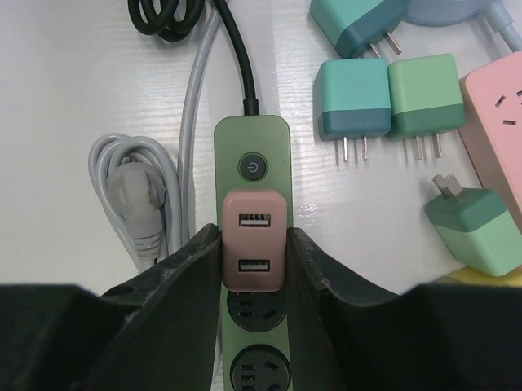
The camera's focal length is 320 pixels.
I need the width of the pink USB plug located at (x=254, y=213). Measure in m.
roughly 0.025 m
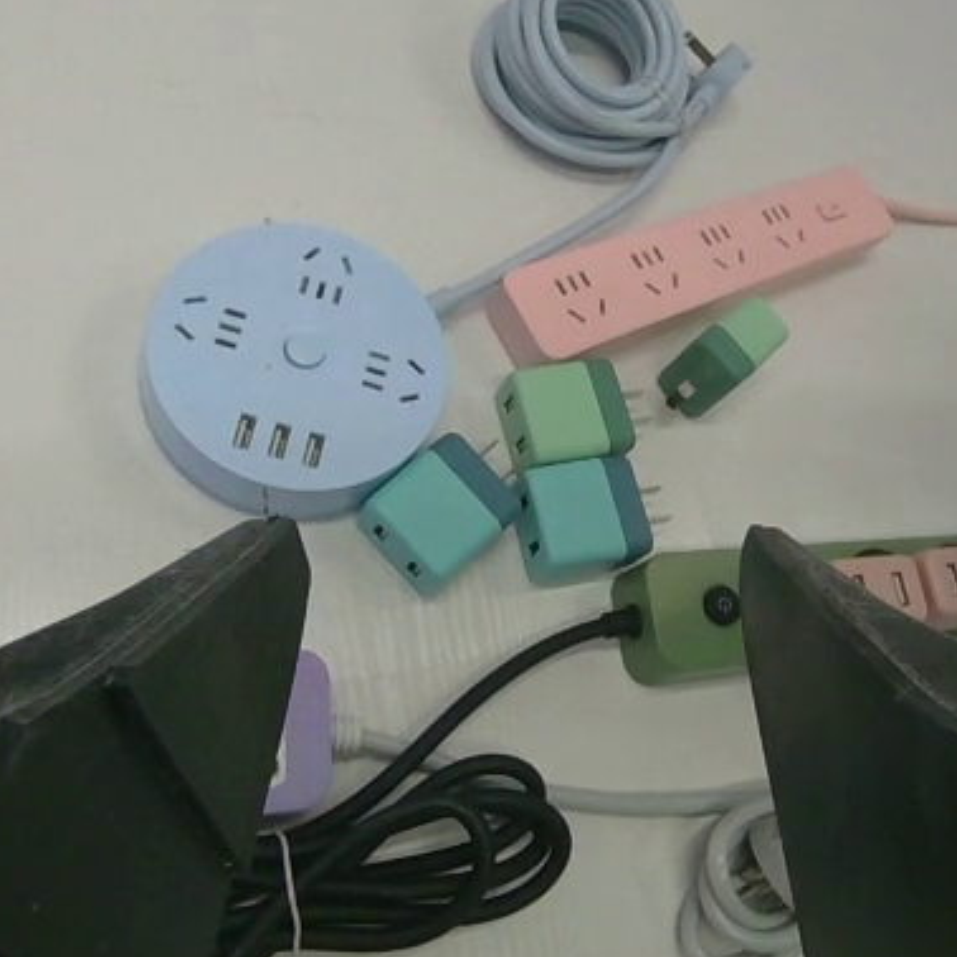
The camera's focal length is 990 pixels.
I need the width of the round blue socket located at (x=294, y=368). Measure in m.
roughly 0.110 m
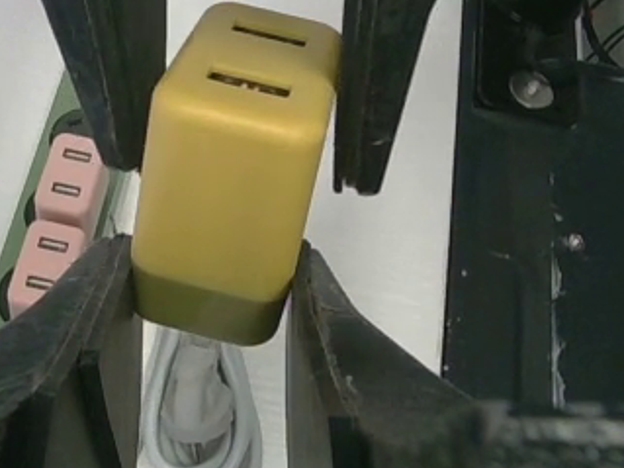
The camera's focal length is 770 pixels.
I need the width of the yellow adapter located at (x=243, y=96). Measure in m.
roughly 0.025 m
